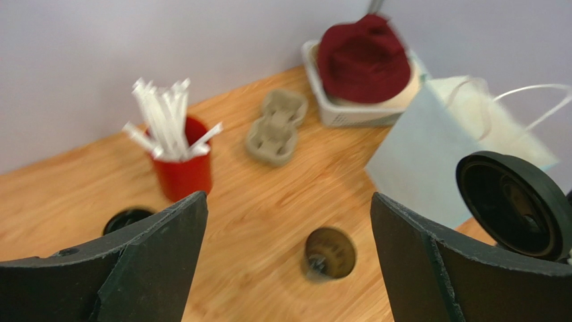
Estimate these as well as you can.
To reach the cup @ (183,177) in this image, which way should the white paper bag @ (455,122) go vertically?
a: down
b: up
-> a
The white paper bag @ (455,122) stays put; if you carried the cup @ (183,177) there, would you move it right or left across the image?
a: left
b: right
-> b
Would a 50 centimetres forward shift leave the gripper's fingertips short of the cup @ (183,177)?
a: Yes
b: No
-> b
